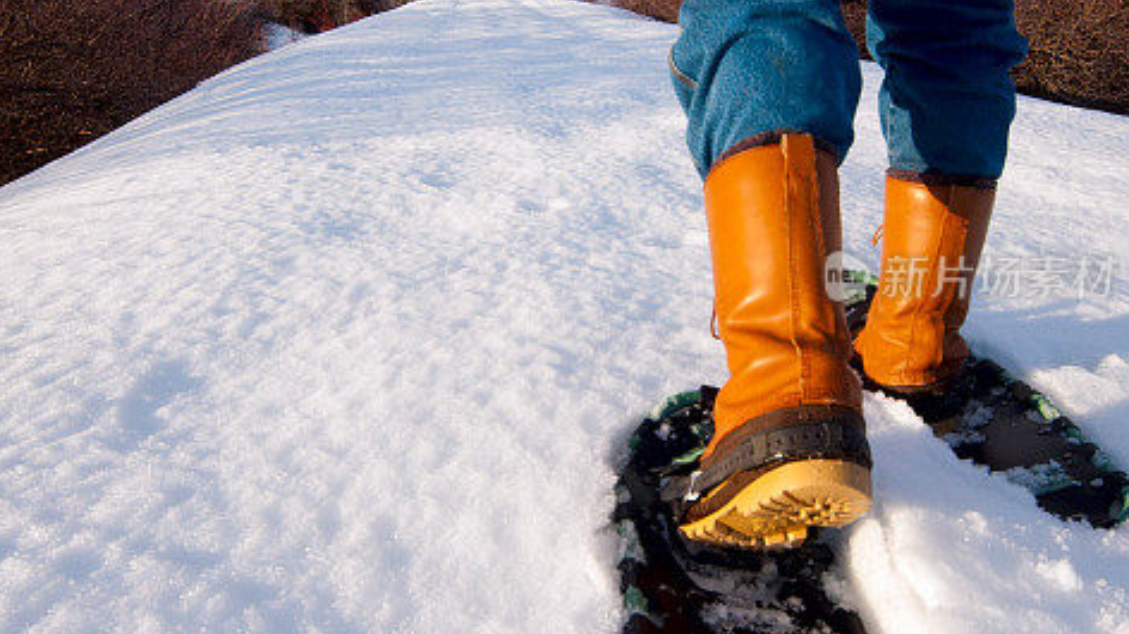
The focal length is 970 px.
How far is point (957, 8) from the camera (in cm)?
93.5
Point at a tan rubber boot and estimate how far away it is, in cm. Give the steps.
Pixel: (776, 355)
Edges: (776, 139), (776, 546)
Apparent size = 546 - 139 = 407 px
Physical size ≈ 29.5 cm
Distance from the camera = focal length · physical size / apparent size = 970 · 29.5 / 407 = 70.3 cm
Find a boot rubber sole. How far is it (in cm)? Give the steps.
Pixel: (785, 506)
Edges: (685, 534), (871, 482)
Apparent size = √((871 - 685)² + (534 - 482)²) = 193 px
Physical size ≈ 13.5 cm
Distance from the camera = focal length · physical size / apparent size = 970 · 13.5 / 193 = 67.8 cm
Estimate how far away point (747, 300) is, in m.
0.71
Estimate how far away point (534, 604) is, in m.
0.70
